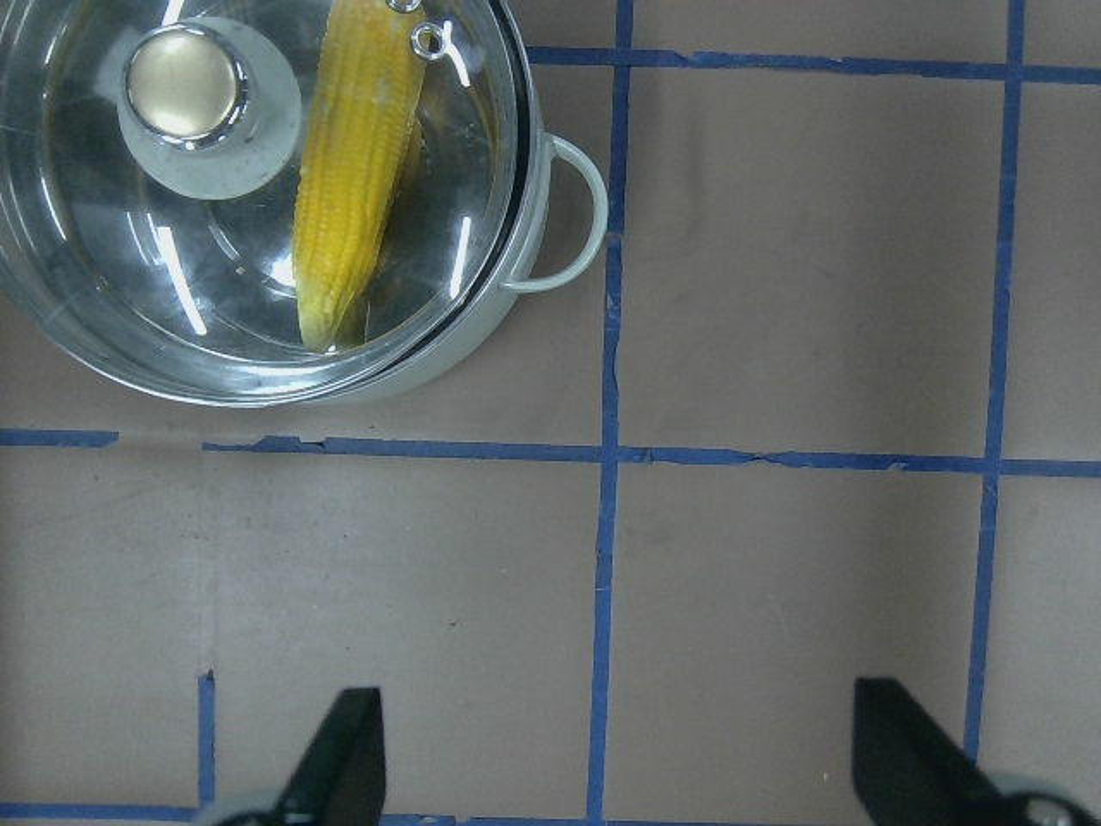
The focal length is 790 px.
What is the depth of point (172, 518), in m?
0.491
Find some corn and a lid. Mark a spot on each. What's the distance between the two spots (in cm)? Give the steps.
Corn: pixel (369, 73), depth ≈ 38.2 cm
Lid: pixel (338, 215), depth ≈ 38.6 cm
Gap in the image plane ≈ 7.0 cm
Depth gap = 38.6 − 38.2 = 0.4 cm
Straight-line distance = √(gap in the image plane² + depth gap²) = √(7.0² + 0.4²) = 7.0 cm
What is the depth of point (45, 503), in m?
0.491
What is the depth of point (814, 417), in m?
0.489
